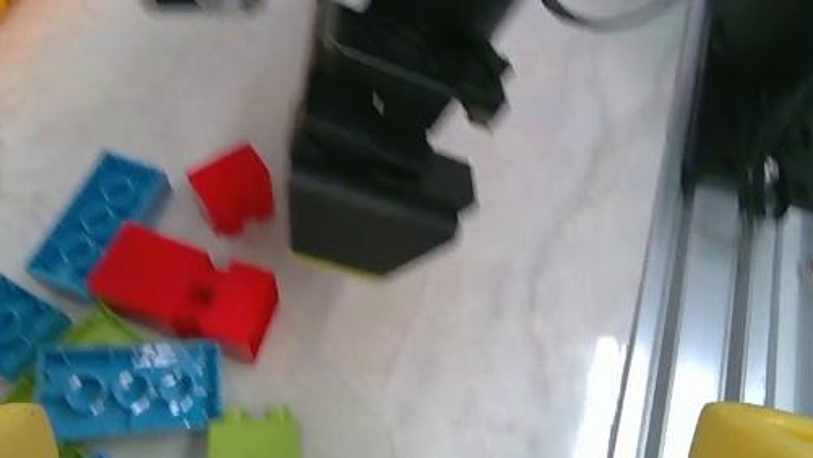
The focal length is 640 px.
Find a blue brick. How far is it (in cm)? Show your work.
Pixel: (125, 190)
Edges: (56, 289), (143, 164)
Size in pixels = √((143 - 56)² + (289 - 164)²) = 152 px
Actual size ≈ 6.5 cm
Depth = focal length × actual size / size in pixels = 640 × 6.5 / 152 = 27.4 cm
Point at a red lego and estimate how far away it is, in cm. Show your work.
Pixel: (234, 182)
Edges: (203, 208), (268, 174)
Size in pixels = √((268 - 203)² + (208 - 174)²) = 73 px
Actual size ≈ 3.1 cm
Depth = focal length × actual size / size in pixels = 640 × 3.1 / 73 = 27.2 cm
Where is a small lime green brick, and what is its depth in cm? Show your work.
Pixel: (249, 447)
Edges: (207, 446), (300, 443)
Size in pixels = √((300 - 207)² + (446 - 443)²) = 93 px
Actual size ≈ 3.2 cm
Depth = focal length × actual size / size in pixels = 640 × 3.2 / 93 = 22.0 cm
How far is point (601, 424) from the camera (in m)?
0.261
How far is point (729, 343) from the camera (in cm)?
28.2
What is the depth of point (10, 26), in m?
0.357
